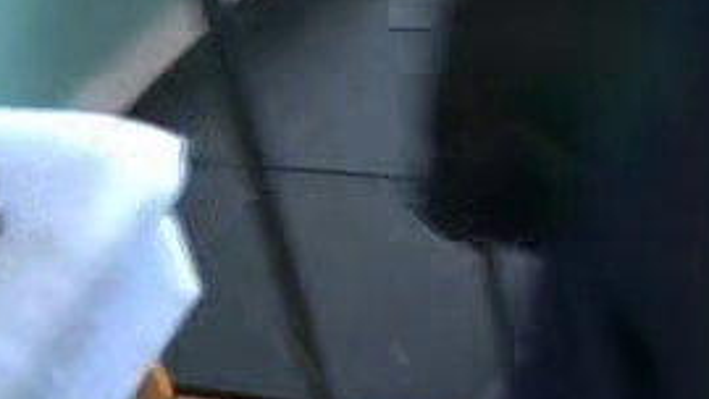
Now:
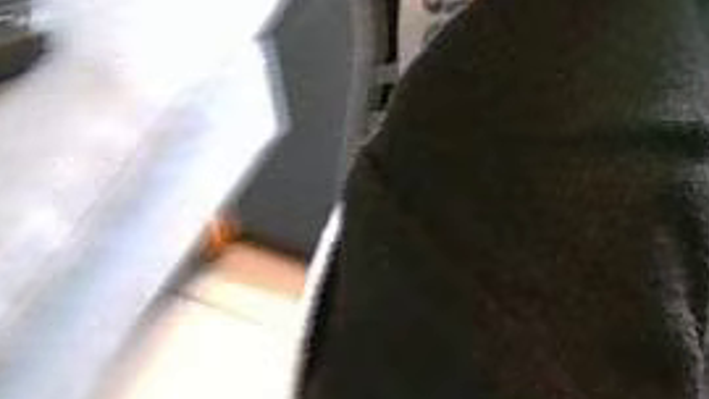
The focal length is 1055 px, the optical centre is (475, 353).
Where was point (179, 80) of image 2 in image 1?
[105, 241]
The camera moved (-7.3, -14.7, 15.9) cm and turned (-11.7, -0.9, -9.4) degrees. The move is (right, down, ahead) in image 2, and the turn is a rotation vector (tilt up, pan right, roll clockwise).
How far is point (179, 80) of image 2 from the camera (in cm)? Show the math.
In image 1: (105, 241)
Lens distortion: small
Corrected for the turn = (105, 241) rotated by (11.7, 0.9, 9.4) degrees = (148, -44)
Shift in y = -44 - 80 = -124 px
Pixels from centre = -44 - 353 = -397 px
Depth = (focal length * move down - pixels from centre * move ahead) / shift = (1055 * (-14.7) - (-397) * 15.9) / (-124) = (-15508.5 - (-6312.3)) / (-124) = -9196.2 / (-124) = 74.2 cm
